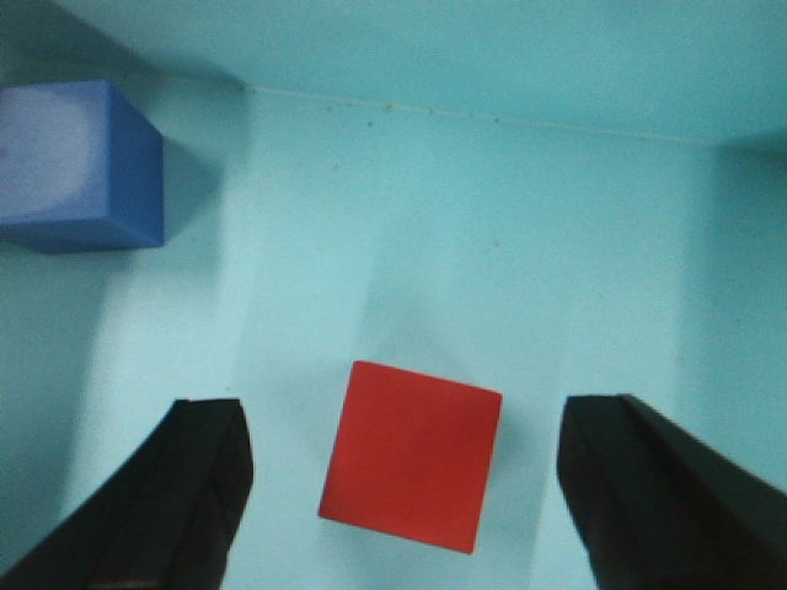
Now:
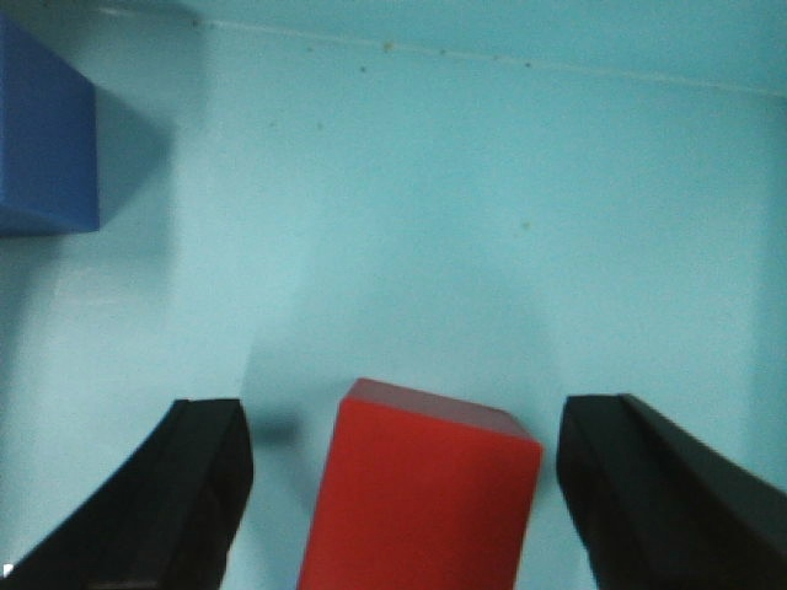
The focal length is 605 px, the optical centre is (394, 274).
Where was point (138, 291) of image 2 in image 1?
[192, 294]
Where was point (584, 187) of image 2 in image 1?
[542, 214]
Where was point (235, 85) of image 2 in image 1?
[271, 135]
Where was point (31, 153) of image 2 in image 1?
[125, 183]
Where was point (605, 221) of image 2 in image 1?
[559, 240]
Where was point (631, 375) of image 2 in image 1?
[582, 361]
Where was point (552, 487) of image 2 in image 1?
[520, 450]
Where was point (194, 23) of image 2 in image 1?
[241, 89]
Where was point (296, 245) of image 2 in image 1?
[317, 258]
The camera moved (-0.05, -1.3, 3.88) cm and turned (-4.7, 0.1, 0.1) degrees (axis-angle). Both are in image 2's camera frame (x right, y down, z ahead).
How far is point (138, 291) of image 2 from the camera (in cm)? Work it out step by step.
Same point in image 1: (192, 294)
Lens distortion: small
With the camera's turn undone = (192, 294) rotated by (4.7, -0.1, -0.1) degrees = (191, 245)
Disparity in x = 191 - 138 = 53 px
Pixels from centre = 191 - 394 = -203 px
Depth = (focal length * move right - pixels from centre * move ahead) / disparity = (605 * (-0.05) - (-203) * 3.88) / 53 = (-30.25 - (-787.64)) / 53 = 757.39 / 53 = 14.3 cm
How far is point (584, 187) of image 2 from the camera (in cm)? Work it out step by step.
Same point in image 1: (542, 214)
Lens distortion: small
With the camera's turn undone = (542, 214) rotated by (4.7, -0.1, -0.1) degrees = (542, 163)
Disparity in x = 542 - 584 = -42 px
Pixels from centre = 542 - 394 = 148 px
Depth = (focal length * move right - pixels from centre * move ahead) / disparity = (605 * (-0.05) - 148 * 3.88) / (-42) = (-30.25 - 574.24) / (-42) = -604.49 / (-42) = 14.4 cm
